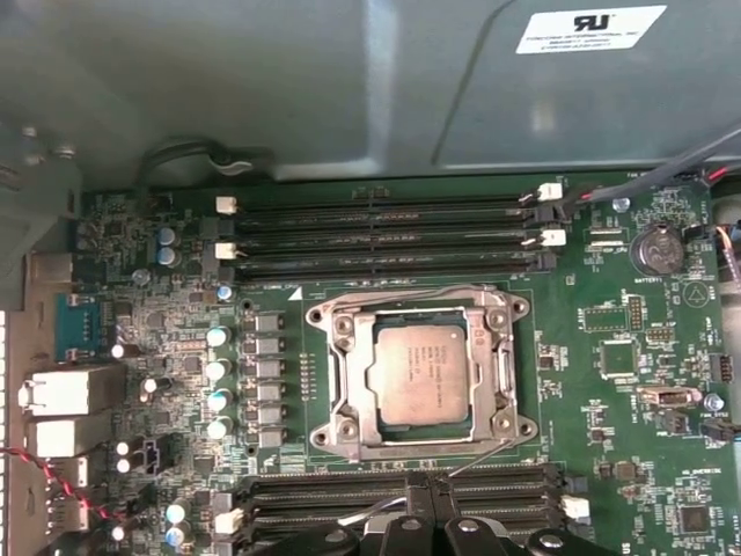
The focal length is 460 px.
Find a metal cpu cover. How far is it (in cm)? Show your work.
Position in the image: (433, 370)
Edges: (328, 379), (514, 367)
Apparent size = sqrt((514 - 328)^2 + (379 - 367)^2) = 186 px
Real size ≈ 8.4 cm
Distance from the camera = focal length * real size / apparent size = 460 * 8.4 / 186 = 20.8 cm
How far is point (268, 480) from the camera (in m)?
0.204
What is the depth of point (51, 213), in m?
0.166
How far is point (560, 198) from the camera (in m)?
0.200
